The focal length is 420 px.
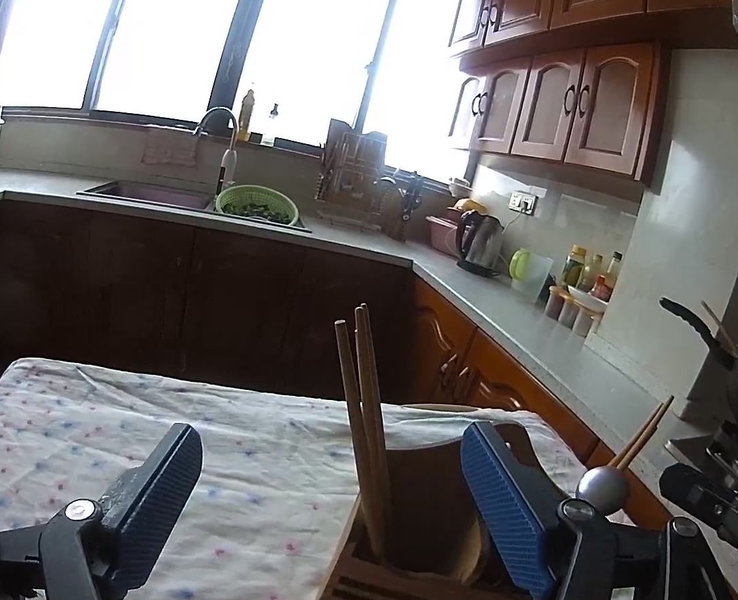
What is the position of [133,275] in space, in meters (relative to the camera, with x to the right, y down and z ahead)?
(-0.737, -0.085, 1.161)

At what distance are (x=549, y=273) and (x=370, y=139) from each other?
2.959 ft

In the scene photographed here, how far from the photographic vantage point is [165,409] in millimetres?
406

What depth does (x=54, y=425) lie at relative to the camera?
0.312 metres

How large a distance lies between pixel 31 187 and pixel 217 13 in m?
1.193

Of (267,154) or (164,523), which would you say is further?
(267,154)

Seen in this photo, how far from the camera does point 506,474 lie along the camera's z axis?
87 millimetres

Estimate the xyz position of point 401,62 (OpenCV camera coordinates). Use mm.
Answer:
(191, -1200, 1867)

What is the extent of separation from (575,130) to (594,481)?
3.871ft

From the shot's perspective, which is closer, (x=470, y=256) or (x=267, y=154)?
(x=470, y=256)

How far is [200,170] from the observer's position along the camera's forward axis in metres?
1.586

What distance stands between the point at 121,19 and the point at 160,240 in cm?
132.1

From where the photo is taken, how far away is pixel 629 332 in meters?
0.893

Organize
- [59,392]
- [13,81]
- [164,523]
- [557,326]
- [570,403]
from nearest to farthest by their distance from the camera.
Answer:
1. [164,523]
2. [59,392]
3. [570,403]
4. [557,326]
5. [13,81]

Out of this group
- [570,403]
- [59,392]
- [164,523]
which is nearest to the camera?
[164,523]

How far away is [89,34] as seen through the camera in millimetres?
1357

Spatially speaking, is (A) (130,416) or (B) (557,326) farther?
(B) (557,326)

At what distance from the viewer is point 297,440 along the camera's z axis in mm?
431

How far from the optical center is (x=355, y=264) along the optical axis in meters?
1.348

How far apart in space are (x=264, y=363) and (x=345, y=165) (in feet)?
2.743

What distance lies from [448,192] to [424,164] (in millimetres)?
187

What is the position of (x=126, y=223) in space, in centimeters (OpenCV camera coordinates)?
(-72.9, -24.2, 109.4)

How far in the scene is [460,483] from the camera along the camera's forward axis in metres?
0.232
